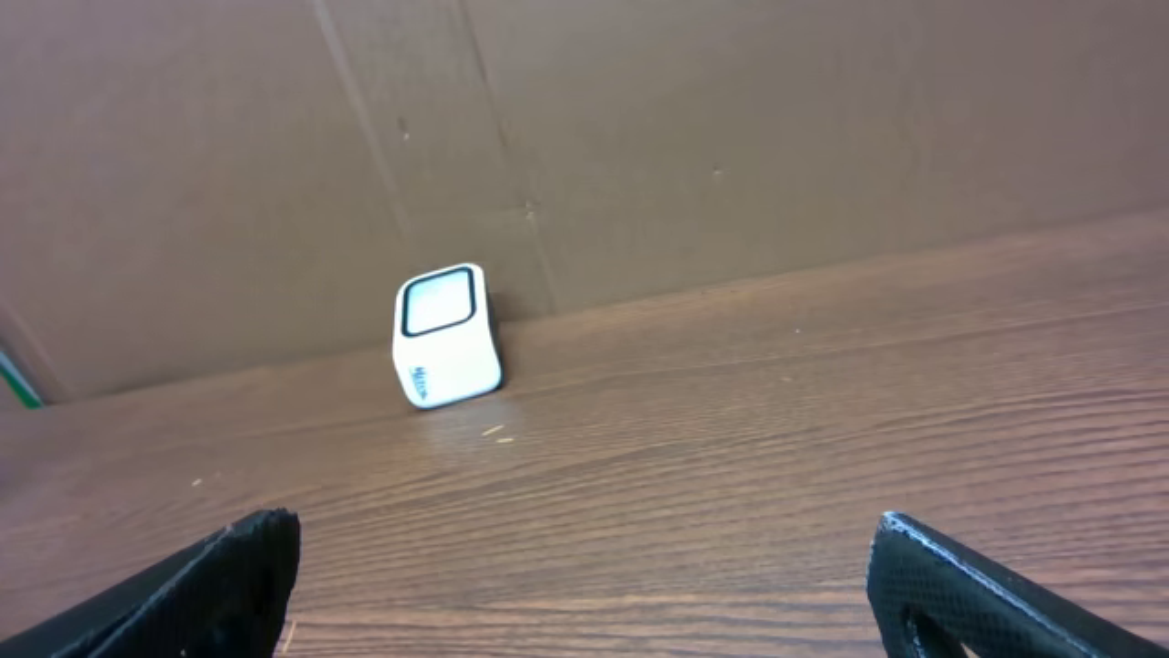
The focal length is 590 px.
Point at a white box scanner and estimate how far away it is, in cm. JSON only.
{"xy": [448, 364], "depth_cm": 53.1}
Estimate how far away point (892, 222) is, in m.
0.57
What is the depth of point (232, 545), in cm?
7.9
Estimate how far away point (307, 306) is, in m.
0.73
